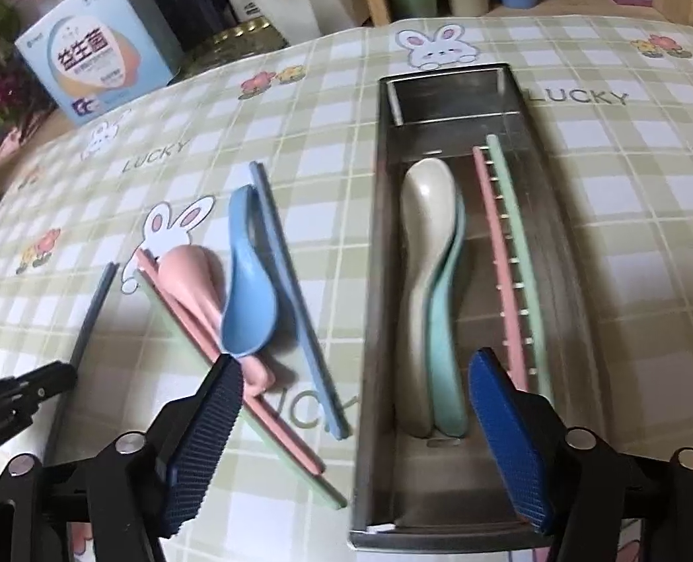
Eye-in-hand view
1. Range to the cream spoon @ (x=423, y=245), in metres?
Somewhere near 0.207 metres.
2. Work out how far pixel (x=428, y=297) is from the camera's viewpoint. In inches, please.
I'd say 7.3 inches.
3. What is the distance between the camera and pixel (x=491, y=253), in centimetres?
Around 21.5 centimetres.
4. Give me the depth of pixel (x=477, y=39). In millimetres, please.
Roughly 350 millimetres.
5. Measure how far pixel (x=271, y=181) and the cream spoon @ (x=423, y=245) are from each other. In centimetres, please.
14.7 centimetres or so.
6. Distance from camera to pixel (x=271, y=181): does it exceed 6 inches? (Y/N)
Y
